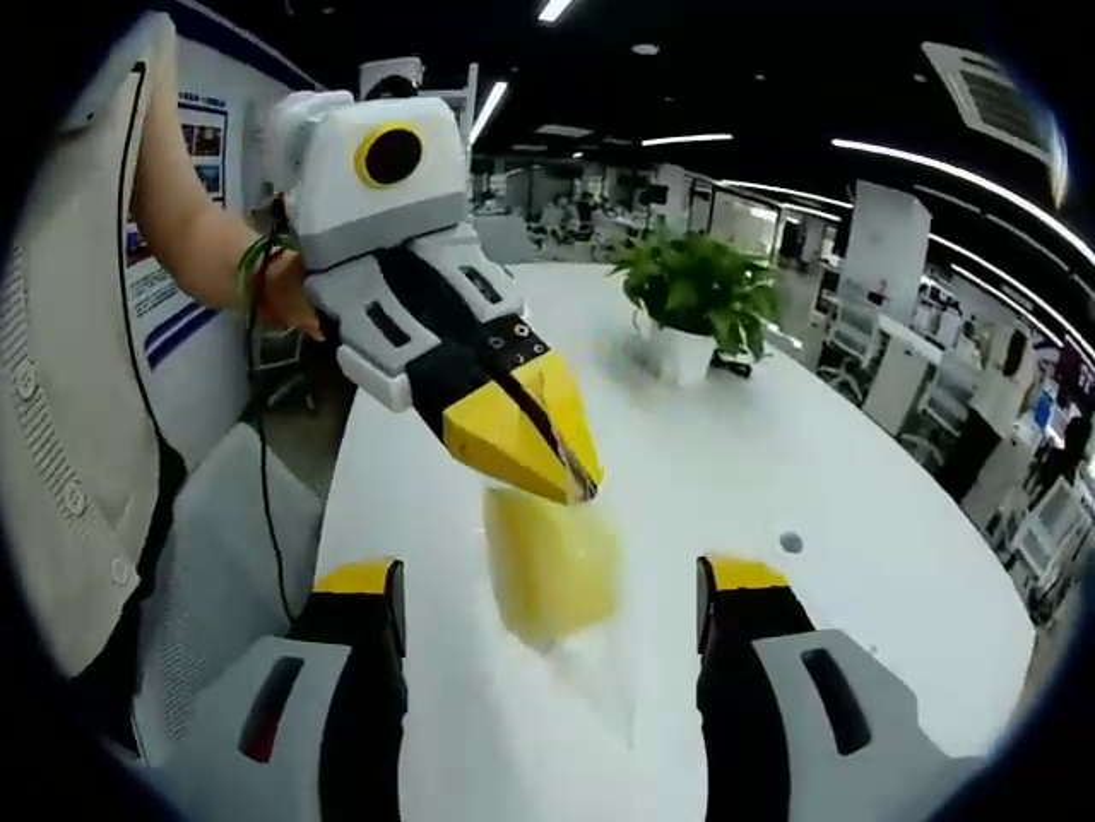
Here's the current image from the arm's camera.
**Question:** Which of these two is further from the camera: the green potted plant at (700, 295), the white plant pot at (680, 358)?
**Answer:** The white plant pot.

